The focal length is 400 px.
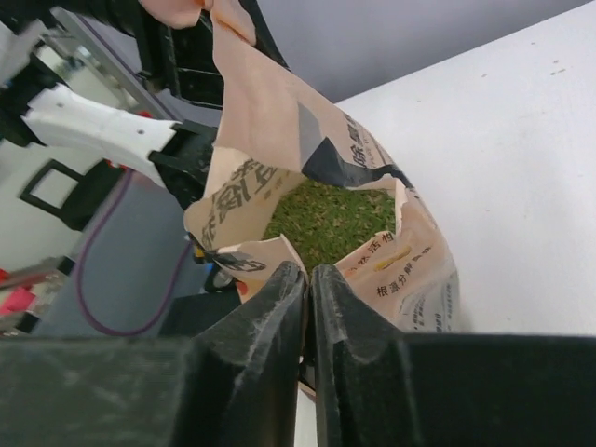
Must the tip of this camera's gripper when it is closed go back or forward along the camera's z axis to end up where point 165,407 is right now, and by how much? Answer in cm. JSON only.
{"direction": "back", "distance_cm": 11.8}

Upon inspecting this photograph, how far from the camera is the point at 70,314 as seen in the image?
67.8cm

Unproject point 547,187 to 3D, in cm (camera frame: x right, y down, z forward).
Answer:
(20.7, -3.0, 32.3)

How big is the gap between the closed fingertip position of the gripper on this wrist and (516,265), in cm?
21.9

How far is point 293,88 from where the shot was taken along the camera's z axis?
0.159 metres

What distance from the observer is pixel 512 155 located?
1.205 ft

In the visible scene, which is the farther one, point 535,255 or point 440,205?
point 440,205

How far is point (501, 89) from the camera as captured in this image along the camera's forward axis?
435 millimetres

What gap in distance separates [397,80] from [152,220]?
0.484 m

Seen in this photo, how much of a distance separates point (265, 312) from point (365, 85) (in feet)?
2.050

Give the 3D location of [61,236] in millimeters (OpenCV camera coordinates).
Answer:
(-1214, 64, 2104)

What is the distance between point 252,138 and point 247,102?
14 mm

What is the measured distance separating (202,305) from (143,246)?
260 mm

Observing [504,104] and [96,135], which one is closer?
[504,104]

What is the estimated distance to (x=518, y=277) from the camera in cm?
29.0

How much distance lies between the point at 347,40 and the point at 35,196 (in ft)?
3.977

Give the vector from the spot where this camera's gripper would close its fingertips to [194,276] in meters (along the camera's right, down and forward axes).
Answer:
(-0.141, 0.052, 0.391)

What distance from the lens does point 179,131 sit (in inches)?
17.59

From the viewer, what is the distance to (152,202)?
803 mm

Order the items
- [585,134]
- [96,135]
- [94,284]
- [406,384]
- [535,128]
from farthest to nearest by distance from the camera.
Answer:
[94,284]
[96,135]
[535,128]
[585,134]
[406,384]

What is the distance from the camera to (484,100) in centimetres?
44.1

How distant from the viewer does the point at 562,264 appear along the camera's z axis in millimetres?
277

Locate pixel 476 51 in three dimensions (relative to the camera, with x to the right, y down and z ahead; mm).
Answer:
(234, -226, 513)

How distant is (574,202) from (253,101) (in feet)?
0.910

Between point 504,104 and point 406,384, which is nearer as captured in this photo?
point 406,384

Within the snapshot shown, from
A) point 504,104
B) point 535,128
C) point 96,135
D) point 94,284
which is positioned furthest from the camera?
point 94,284

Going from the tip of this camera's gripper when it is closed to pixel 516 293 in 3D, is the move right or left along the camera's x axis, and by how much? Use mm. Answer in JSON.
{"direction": "right", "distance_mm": 154}
